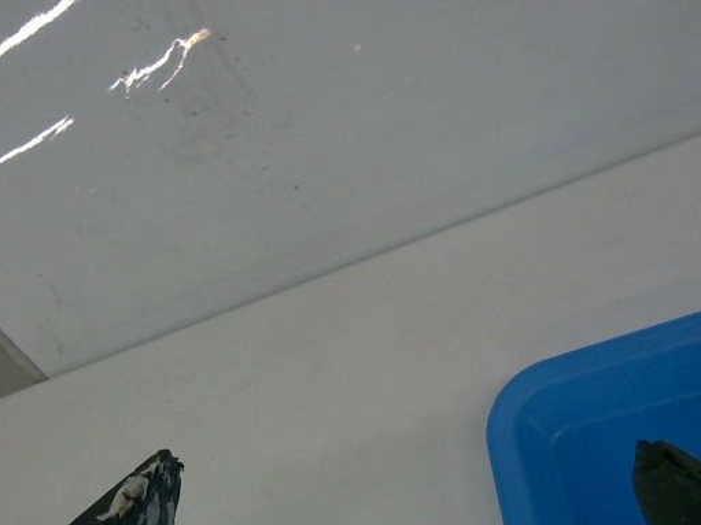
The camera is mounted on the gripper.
Input: How far in front of the end effector tip, along its axis, is the deep blue box (metres)?
Output: 0.120 meters
Input: gripper has to go right for the deep blue box? (Y/N)
Output: Y
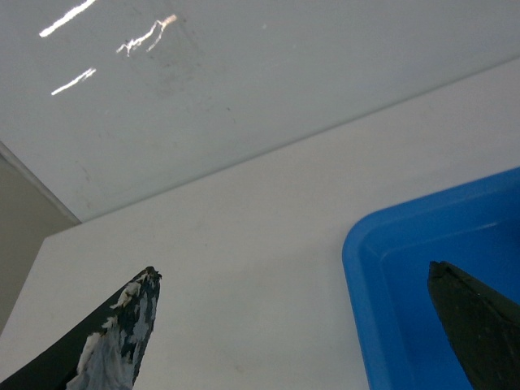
Input: How far in front of the end effector tip, along its axis, is the deep blue box (metres)?
Output: 0.120 meters
Input: gripper has to go right for the deep blue box? (Y/N)
Output: Y
